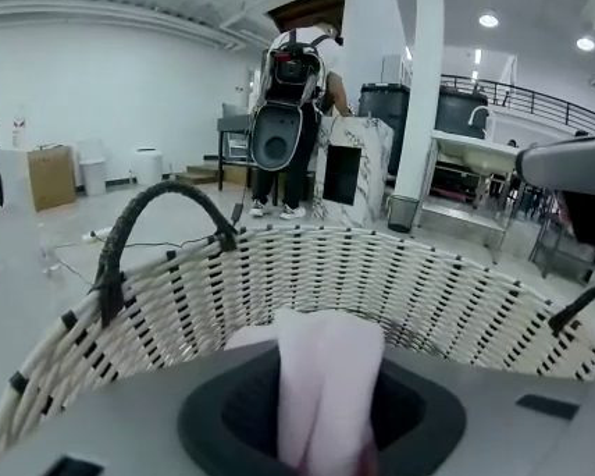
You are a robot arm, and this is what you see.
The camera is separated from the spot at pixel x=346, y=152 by 1.43 metres.
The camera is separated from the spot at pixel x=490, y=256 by 1.25 metres.
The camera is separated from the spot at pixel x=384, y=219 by 1.84 metres.
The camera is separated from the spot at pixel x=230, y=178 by 3.06 metres.
